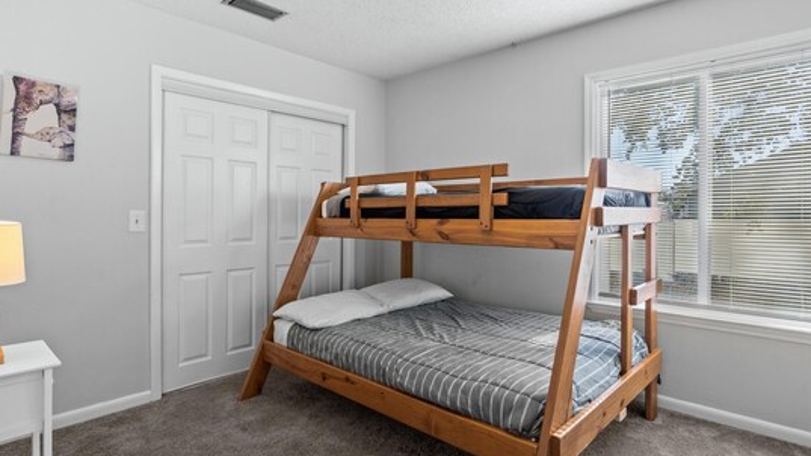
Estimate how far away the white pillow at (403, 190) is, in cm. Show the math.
Edges: (374, 190), (435, 187)
Real size: about 36.1 cm
Size in pixels = sqrt((435 - 374)^2 + (190 - 187)^2) = 61 px
Focal length: about 450 px
Depth = focal length * real size / size in pixels = 450 * 36.1 / 61 = 266.3 cm
